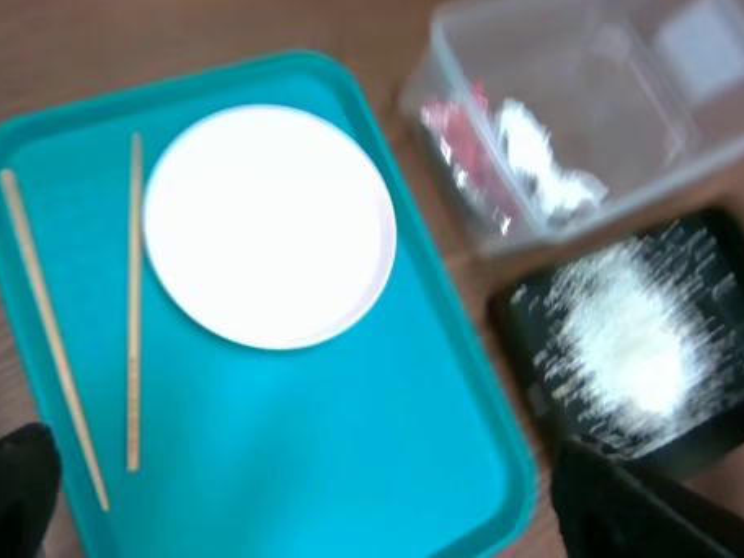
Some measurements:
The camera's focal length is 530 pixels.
Q1. As seen in the frame, should the white plate at (271, 229) be carried up or down to reach the teal tray at (333, 449)?
1) up 2) down
A1. 2

Q2. Would a 100 millimetres forward shift leave the gripper's fingertips beyond the teal tray at (333, 449)?
1) No 2) Yes
A2. 1

Q3. Can you tell me which way the gripper should slide sideways to line up with the teal tray at (333, 449)?
1) left 2) right
A3. 2

Q4. what side of the white plate at (271, 229) is the gripper on, horizontally speaking, in this image?
1) left 2) right
A4. 2

